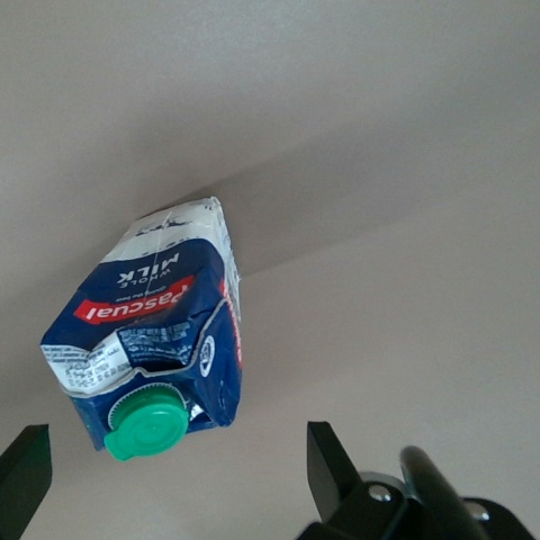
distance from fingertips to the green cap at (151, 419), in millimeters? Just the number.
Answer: 21
